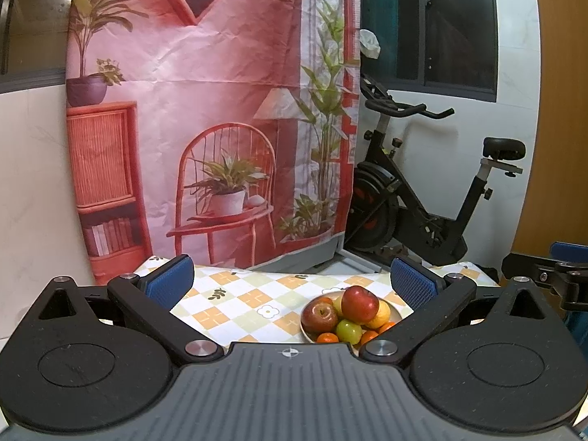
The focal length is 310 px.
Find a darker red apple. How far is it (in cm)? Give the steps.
Position in the image: (319, 316)
Endpoints: (301, 323), (336, 310)
Apparent size = sqrt((336 - 301)**2 + (323 - 310)**2) = 37 px
Physical size ~ 6.4 cm
Distance = focal length * physical size / apparent size = 310 * 6.4 / 37 = 53.6 cm
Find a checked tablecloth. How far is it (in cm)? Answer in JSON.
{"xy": [240, 298], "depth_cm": 61.7}
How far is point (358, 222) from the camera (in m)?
1.656
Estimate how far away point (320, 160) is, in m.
1.382
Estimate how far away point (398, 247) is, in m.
1.664
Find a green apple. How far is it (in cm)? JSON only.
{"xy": [349, 331], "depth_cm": 47.1}
